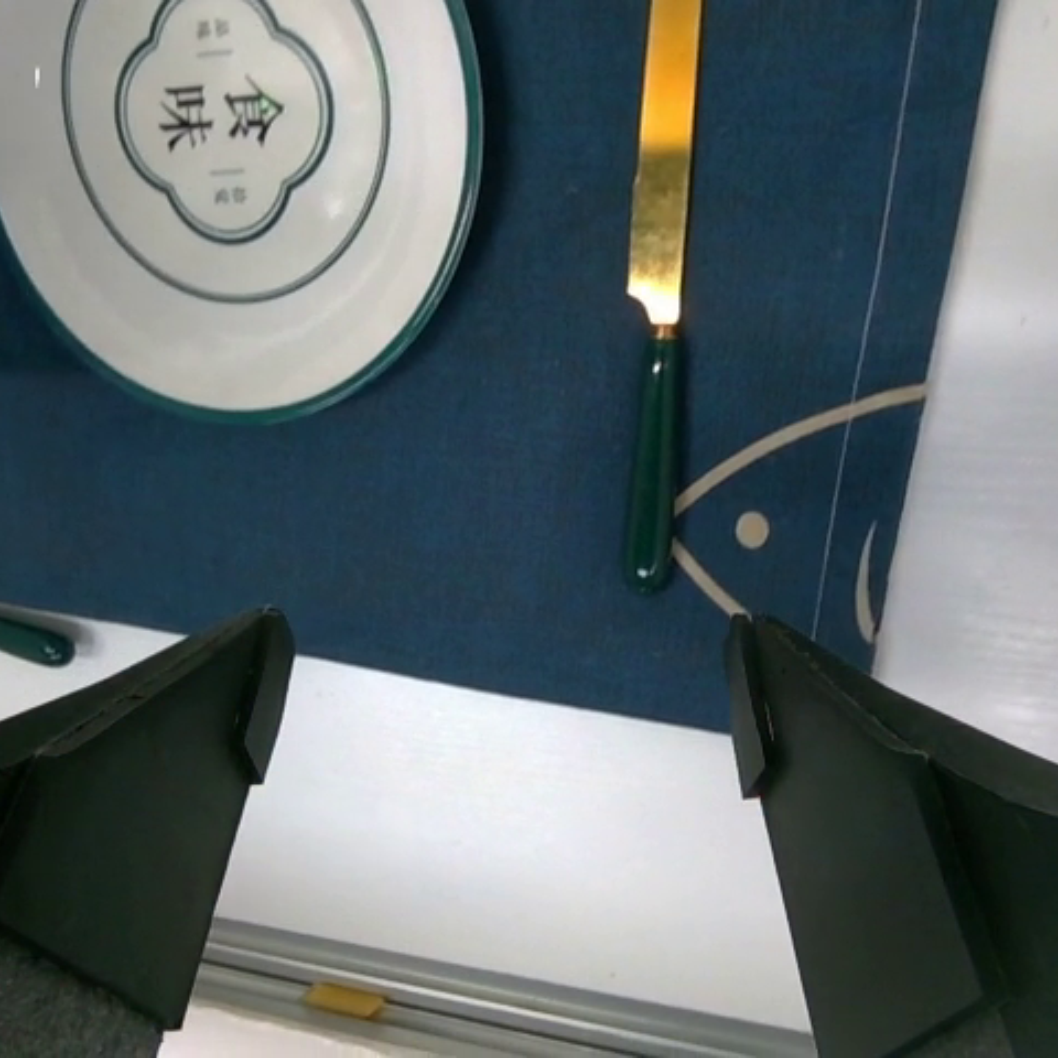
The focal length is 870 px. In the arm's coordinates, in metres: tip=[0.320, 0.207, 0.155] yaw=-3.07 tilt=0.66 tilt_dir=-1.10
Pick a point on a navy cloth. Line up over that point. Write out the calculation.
Navy cloth: pixel (426, 523)
Where the gripper would land: (642, 475)
Error right in the picture ≈ -0.075 m
Error up in the picture ≈ -0.022 m
Picture right, in the arm's axes = (cos(yaw), sin(yaw)) = (cos(-3.07), sin(-3.07)) = (-0.997, -0.072)
Picture up, in the arm's axes = (-sin(yaw), cos(yaw)) = (0.072, -0.997)
Move = error right · picture right + error up · picture up = -0.075 · (-0.997, -0.072) + (-0.022) · (0.072, -0.997) = (0.073, 0.027) m
New position = tip + move = (0.320, 0.207) + (0.073, 0.027) = (0.393, 0.234) m
Distance to move = √(0.073² + 0.027²) = 0.078 m
Already lined up (within 0.02 m)? 0.078 ≥ 0.02, so no
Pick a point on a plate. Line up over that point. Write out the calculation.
Plate: pixel (232, 186)
Where the gripper would land: (642, 475)
Error right in the picture ≈ -0.137 m
Error up in the picture ≈ 0.089 m
Picture right, in the arm's axes = (cos(yaw), sin(yaw)) = (cos(-3.07), sin(-3.07)) = (-0.997, -0.072)
Picture up, in the arm's axes = (-sin(yaw), cos(yaw)) = (0.072, -0.997)
Move = error right · picture right + error up · picture up = -0.137 · (-0.997, -0.072) + 0.089 · (0.072, -0.997) = (0.143, -0.079) m
New position = tip + move = (0.320, 0.207) + (0.143, -0.079) = (0.463, 0.128) m
Distance to move = √(0.143² + (-0.079)²) = 0.163 m
Already lined up (within 0.02 m)? 0.163 ≥ 0.02, so no
